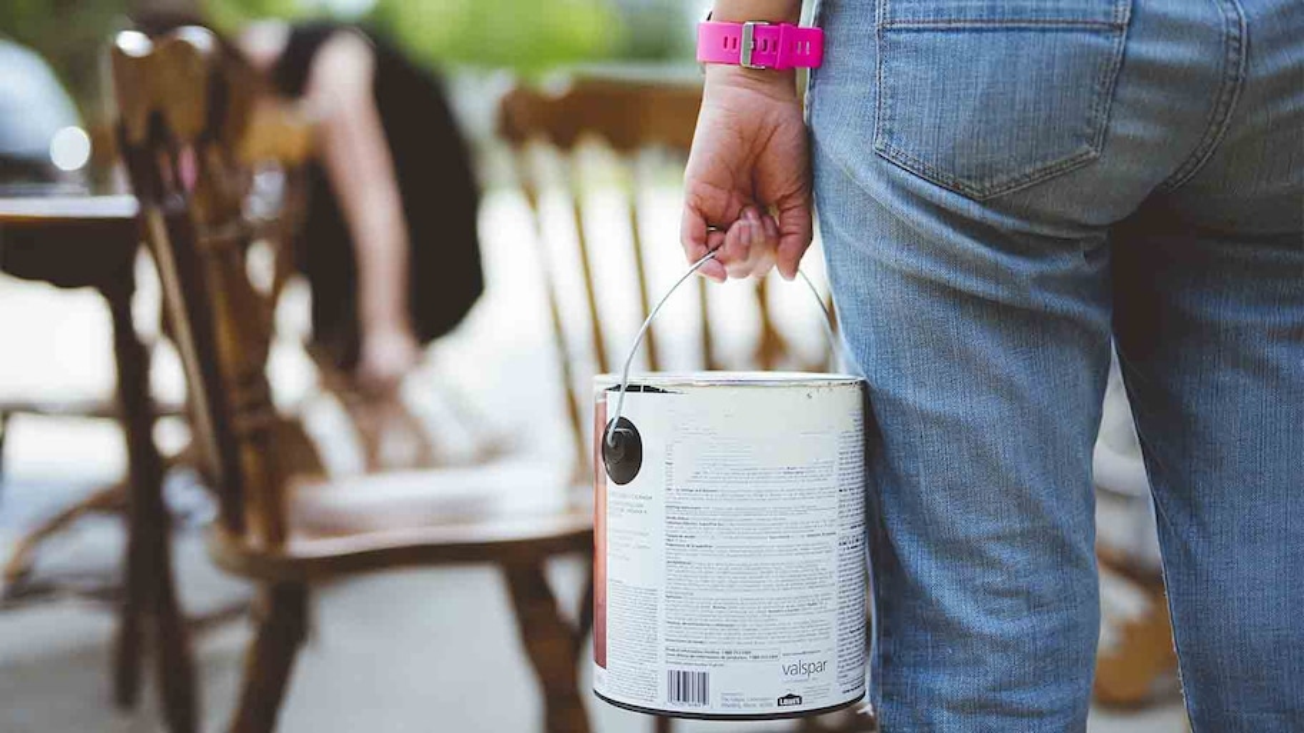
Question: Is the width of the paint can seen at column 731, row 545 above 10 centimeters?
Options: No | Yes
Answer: Yes

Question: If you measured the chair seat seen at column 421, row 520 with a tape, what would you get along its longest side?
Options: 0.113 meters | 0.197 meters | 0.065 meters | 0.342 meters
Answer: 0.342 meters

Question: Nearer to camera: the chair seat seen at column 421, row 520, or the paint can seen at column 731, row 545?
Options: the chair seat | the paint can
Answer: the paint can

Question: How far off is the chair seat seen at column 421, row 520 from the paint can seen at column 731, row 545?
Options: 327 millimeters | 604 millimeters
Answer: 604 millimeters

